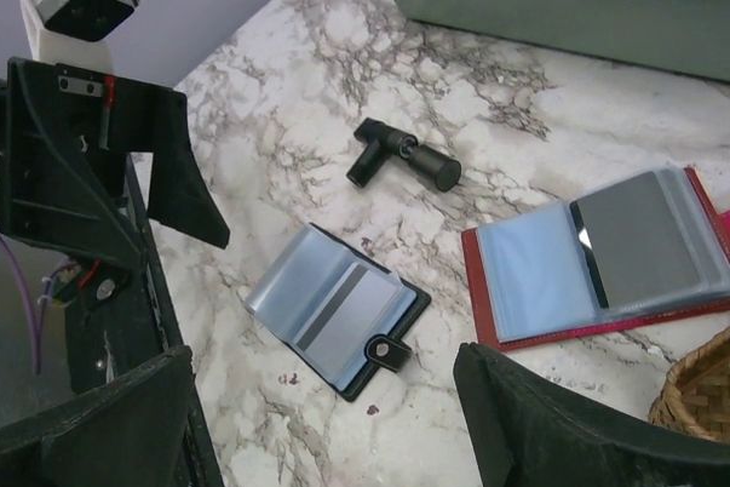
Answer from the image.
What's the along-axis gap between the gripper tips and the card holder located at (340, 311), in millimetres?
160 millimetres

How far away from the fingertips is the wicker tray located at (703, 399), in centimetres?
23.3 centimetres

